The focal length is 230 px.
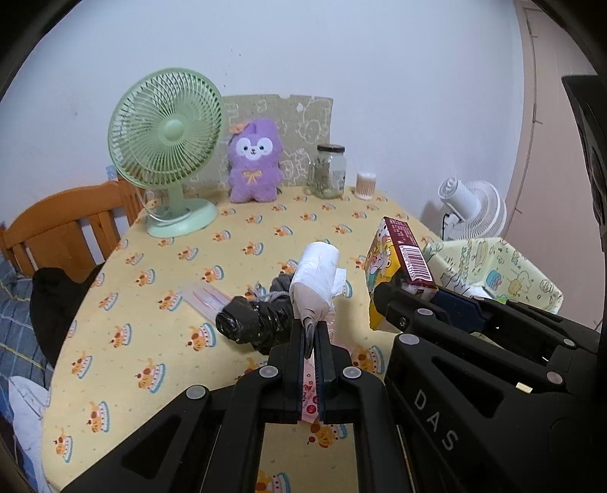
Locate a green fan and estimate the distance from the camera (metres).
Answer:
(167, 152), 0.294 metres

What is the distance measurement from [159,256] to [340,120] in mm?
592

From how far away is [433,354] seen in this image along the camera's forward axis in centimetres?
6.0

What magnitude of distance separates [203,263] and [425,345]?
350 mm

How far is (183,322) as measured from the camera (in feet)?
0.826

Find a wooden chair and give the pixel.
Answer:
[68, 224]

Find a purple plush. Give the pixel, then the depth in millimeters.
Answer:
(252, 163), 510 millimeters

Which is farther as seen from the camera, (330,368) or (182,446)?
(330,368)

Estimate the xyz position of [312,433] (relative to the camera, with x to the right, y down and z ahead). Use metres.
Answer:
(0.006, 0.144, 0.163)

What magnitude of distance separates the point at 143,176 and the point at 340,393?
1.341 ft

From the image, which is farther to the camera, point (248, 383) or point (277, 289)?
point (277, 289)

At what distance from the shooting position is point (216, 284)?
31.2cm

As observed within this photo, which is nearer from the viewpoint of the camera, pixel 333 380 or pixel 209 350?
pixel 333 380

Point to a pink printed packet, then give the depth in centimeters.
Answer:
(309, 398), 18.2 centimeters

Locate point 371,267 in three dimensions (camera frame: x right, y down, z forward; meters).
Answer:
(0.048, 0.001, 0.170)

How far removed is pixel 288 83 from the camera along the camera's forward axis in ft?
1.605

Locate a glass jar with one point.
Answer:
[330, 171]

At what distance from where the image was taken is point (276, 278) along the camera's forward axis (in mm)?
280

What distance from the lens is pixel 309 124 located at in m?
0.575

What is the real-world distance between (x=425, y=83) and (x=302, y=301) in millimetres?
861

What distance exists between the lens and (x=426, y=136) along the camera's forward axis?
0.662 m

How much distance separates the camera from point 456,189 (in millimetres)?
618

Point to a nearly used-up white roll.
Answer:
[317, 283]
